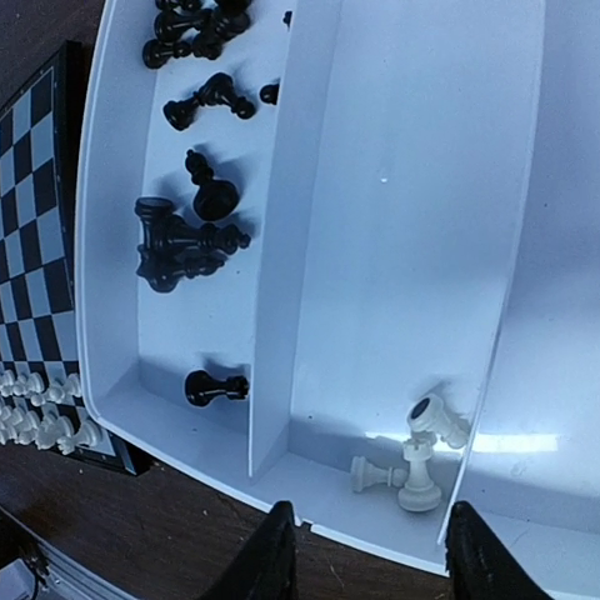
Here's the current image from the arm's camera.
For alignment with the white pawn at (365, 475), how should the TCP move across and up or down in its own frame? Move the gripper 0.2cm to the left and 4.8cm down.
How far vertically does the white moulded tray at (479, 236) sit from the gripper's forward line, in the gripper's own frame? Move 4.8cm up.
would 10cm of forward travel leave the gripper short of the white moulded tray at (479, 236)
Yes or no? no
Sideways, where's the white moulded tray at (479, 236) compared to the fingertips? 3.8cm to the right.
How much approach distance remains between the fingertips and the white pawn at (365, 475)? Something like 6.0cm.
